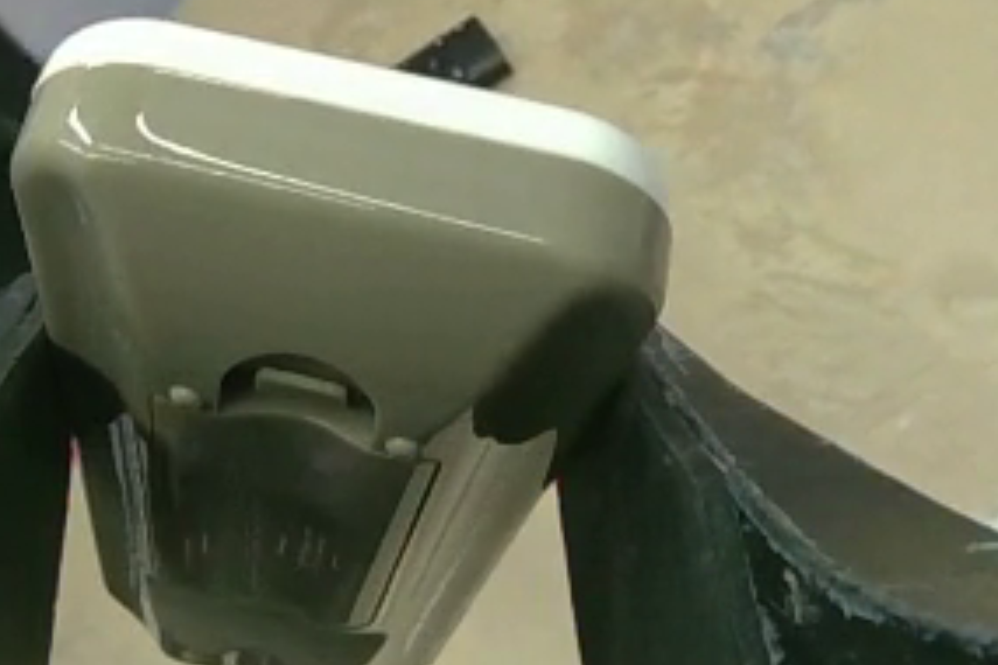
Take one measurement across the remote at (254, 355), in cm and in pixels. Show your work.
Actual size ≈ 4.7 cm
Endpoints: (39, 305), (578, 431)
Apparent size = √((578 − 39)² + (431 − 305)²) = 554 px
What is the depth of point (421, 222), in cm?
9.7
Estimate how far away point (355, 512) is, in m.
0.132
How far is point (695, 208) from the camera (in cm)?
53.5
